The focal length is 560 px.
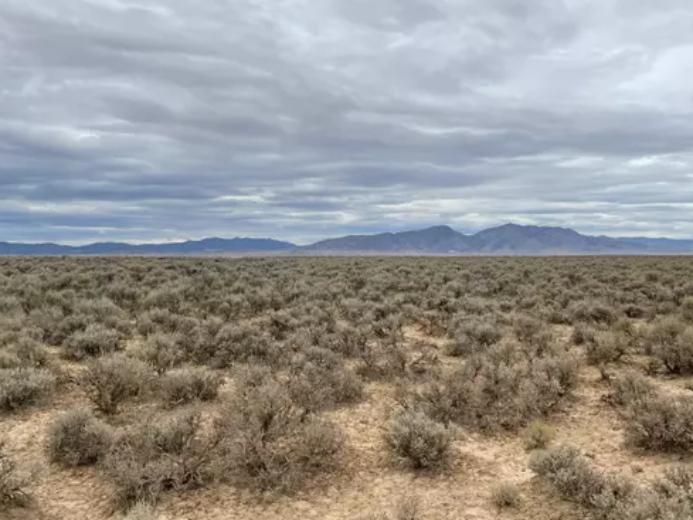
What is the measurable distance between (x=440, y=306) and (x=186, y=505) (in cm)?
1397

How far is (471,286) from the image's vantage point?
24934 mm

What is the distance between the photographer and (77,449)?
22.2 ft

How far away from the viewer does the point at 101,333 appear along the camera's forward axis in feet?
40.2

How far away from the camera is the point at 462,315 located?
15.7m

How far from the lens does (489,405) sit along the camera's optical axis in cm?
846

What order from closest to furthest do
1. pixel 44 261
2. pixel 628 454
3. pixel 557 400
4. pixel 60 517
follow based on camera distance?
pixel 60 517 → pixel 628 454 → pixel 557 400 → pixel 44 261

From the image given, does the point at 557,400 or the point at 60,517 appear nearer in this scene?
the point at 60,517

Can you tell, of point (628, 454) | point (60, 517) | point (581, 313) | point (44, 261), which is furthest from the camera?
point (44, 261)

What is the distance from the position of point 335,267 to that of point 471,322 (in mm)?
28923

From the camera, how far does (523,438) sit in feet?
24.8

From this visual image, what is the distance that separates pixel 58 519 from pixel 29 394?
11.8 ft

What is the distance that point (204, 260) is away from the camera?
193ft

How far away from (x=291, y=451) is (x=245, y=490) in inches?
30.2

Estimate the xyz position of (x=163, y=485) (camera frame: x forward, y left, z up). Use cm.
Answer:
(601, 196, -242)

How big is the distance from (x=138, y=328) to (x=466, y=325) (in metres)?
8.26

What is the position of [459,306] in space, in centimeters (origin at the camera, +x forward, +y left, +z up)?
(1795, -364, -151)

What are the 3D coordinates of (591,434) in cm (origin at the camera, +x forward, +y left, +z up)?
(766, -336, -239)

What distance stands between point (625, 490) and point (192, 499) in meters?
4.40

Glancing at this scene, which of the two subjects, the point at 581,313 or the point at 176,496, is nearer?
the point at 176,496

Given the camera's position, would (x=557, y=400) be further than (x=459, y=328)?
No

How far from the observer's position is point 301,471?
21.1ft

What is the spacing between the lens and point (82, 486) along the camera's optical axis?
20.2 ft
